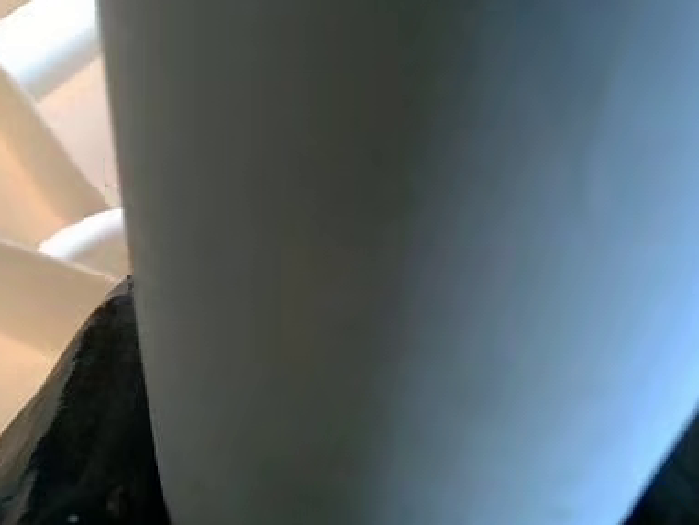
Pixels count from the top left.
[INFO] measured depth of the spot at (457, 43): 4.3cm
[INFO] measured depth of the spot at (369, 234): 5.1cm
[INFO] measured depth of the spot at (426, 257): 5.1cm
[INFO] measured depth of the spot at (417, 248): 5.1cm
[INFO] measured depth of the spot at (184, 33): 4.9cm
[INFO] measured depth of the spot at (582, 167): 4.8cm
